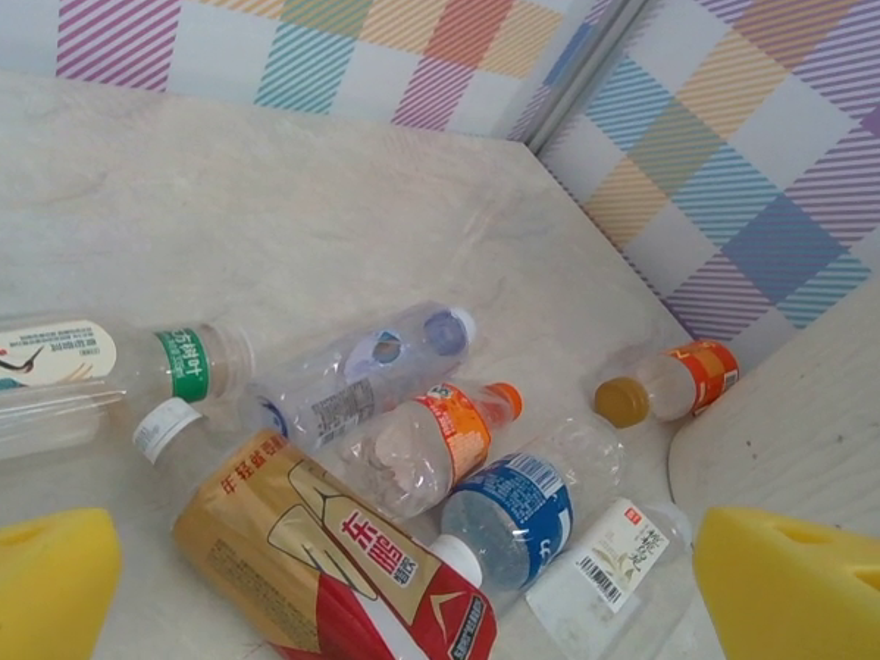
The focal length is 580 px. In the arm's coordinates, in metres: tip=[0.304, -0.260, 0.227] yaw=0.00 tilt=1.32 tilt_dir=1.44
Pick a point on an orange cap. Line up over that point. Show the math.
Orange cap: at (506, 391)
Spot straight below the gripper: below the image
Gap right in the image ≈ 0.163 m
Gap up in the image ≈ 0.218 m
Image right, in the arm's axes = (cos(yaw), sin(yaw)) = (cos(0.00), sin(0.00)) = (1.000, 0.000)
Image up, in the arm's axes = (-sin(yaw), cos(yaw)) = (0.000, 1.000)
Move = gap right × image right + gap up × image up = 0.163 × (1.000, 0.000) + 0.218 × (0.000, 1.000) = (0.163, 0.218) m
Target = tip + move = (0.304, -0.260) + (0.163, 0.218) = (0.467, -0.042) m
Length of the move = √(0.163² + 0.218²) = 0.272 m
Already lined up (within 0.02 m)? 0.272 ≥ 0.02, so no
